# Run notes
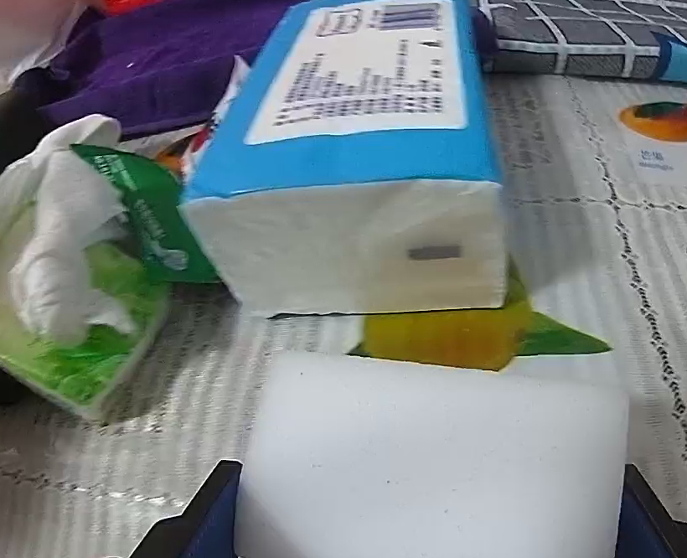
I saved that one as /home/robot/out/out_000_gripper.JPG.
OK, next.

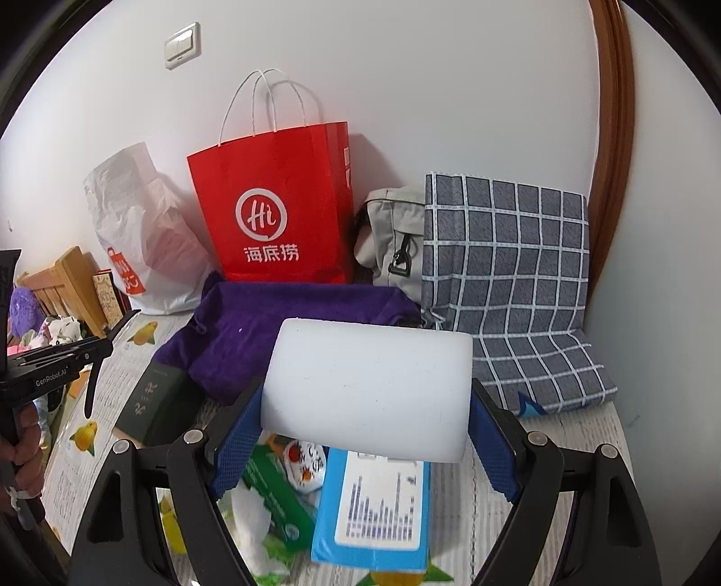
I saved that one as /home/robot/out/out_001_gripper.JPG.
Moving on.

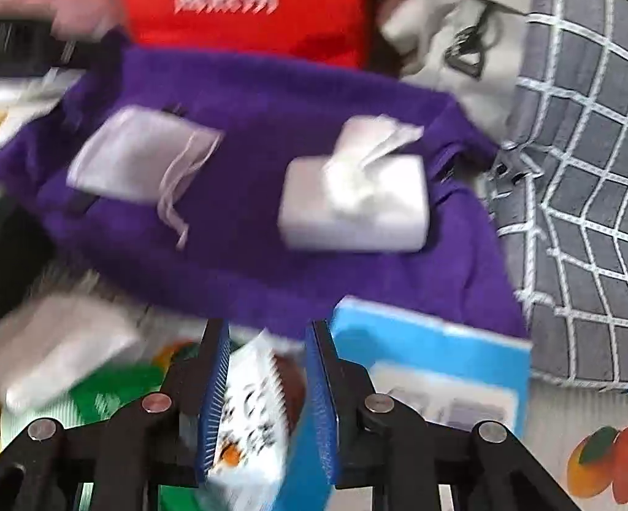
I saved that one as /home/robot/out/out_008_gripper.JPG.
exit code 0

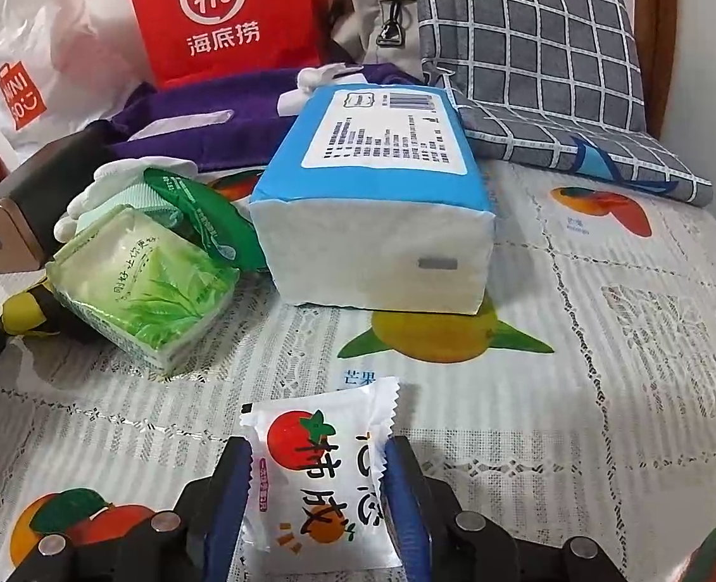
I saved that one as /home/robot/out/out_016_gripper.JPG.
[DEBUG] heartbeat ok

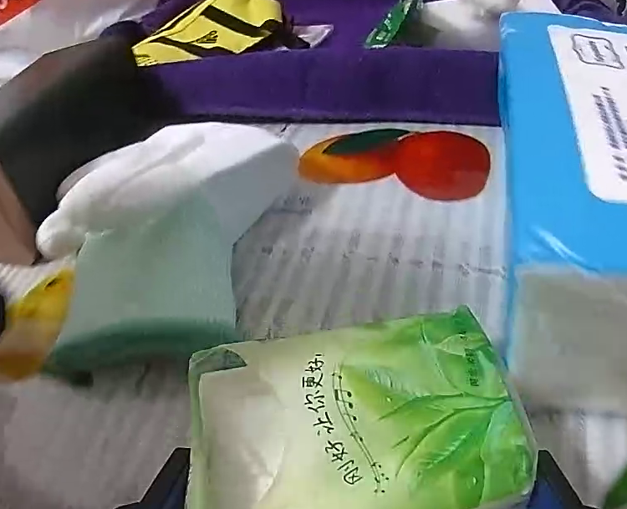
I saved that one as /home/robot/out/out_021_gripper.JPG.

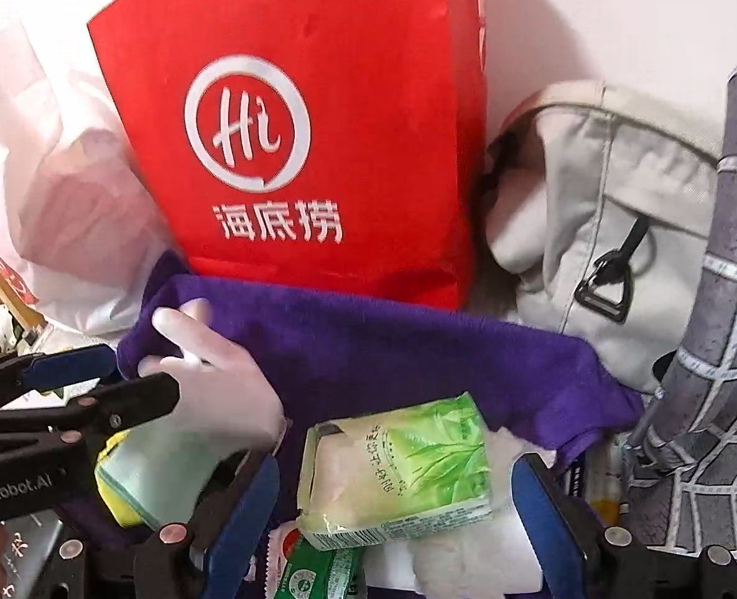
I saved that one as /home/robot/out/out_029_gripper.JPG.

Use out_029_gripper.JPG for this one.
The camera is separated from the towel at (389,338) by 246 millimeters.
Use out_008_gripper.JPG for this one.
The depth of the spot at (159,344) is 190 millimeters.
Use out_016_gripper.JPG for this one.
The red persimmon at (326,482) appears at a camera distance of 109 millimeters.
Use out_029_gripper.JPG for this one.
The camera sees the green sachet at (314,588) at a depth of 127 millimeters.
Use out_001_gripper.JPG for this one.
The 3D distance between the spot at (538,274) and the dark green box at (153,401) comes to 521 millimeters.
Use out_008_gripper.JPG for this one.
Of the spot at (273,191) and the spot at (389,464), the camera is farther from the spot at (273,191).
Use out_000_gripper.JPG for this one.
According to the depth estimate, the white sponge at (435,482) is 90 millimeters from the camera.
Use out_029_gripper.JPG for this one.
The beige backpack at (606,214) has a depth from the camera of 172 millimeters.
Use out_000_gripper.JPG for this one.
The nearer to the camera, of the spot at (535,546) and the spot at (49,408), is the spot at (535,546).
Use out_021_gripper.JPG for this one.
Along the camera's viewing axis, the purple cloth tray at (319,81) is 243 millimeters out.
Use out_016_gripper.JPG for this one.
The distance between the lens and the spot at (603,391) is 133 millimeters.
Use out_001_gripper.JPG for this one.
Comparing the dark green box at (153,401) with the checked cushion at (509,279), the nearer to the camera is the dark green box.
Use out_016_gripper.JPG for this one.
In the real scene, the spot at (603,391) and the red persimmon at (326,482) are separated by 115 millimeters, point to point.
